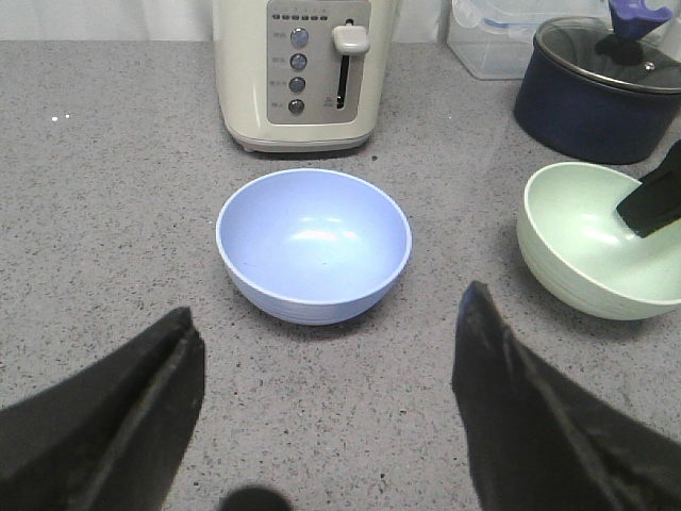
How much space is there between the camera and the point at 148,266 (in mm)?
392

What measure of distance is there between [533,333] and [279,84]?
0.284m

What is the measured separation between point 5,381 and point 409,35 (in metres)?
0.630

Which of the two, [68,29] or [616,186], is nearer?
[616,186]

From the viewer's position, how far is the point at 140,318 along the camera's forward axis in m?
0.357

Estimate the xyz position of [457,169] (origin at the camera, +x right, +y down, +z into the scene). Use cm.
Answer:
(11.5, -6.2, 52.2)

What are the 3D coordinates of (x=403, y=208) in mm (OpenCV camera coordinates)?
(56, -21, 471)

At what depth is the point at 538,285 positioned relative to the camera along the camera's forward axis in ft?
1.355

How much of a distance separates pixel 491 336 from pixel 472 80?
24.63 inches

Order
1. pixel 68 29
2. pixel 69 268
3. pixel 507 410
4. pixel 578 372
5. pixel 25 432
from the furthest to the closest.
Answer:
pixel 68 29
pixel 69 268
pixel 578 372
pixel 507 410
pixel 25 432

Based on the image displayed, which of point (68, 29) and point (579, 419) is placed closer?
point (579, 419)

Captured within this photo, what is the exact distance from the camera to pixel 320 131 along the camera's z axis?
48.2cm

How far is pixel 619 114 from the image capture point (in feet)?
1.669

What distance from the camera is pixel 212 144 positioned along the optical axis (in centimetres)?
51.5

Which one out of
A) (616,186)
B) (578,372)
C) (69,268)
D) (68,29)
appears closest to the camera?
(578,372)

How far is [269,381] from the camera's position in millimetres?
332

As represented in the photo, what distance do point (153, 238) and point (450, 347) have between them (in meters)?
0.242

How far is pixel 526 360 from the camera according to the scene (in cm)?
8.9

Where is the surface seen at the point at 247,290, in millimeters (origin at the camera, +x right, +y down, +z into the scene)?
(-58, 36, 324)

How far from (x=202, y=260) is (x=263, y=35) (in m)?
0.184

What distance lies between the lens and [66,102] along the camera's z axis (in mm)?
543

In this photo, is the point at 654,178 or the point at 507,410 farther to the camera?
the point at 654,178

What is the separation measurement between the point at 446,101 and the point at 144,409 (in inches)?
23.29
